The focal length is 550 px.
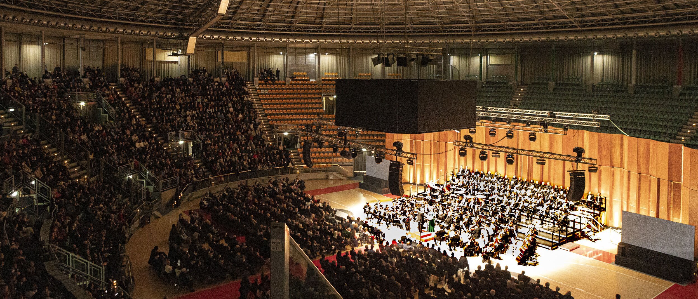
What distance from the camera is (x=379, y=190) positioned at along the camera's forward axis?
2936 cm

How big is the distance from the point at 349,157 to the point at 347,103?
1062 cm

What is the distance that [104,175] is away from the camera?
20.8m

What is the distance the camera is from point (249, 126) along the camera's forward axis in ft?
103

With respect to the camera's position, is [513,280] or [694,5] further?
[694,5]

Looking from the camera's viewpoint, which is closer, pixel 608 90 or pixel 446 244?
pixel 446 244

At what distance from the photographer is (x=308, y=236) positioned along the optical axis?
61.7ft

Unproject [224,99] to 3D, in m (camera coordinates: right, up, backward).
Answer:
(-7.41, 2.98, -32.69)

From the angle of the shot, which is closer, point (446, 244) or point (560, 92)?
point (446, 244)

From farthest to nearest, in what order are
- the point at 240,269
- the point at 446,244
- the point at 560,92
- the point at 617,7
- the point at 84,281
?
the point at 560,92 > the point at 617,7 > the point at 446,244 > the point at 240,269 > the point at 84,281

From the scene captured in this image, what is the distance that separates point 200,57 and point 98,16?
10264mm

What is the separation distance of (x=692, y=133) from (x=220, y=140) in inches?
846

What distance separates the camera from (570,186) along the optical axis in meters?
20.9

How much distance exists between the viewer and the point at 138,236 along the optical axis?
63.0ft

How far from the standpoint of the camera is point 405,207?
75.4 feet

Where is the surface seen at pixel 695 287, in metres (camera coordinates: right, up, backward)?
(10.97, -4.35, -17.36)

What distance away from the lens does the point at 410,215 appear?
22344 millimetres

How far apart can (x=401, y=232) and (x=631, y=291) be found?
878 cm

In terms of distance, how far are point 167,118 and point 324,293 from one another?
75.7 ft

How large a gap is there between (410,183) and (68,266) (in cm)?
2203

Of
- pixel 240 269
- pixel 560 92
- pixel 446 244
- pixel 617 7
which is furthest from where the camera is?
pixel 560 92

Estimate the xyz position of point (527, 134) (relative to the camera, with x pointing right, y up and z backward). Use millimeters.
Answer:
(9597, 781, -29469)

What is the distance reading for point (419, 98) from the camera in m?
13.4
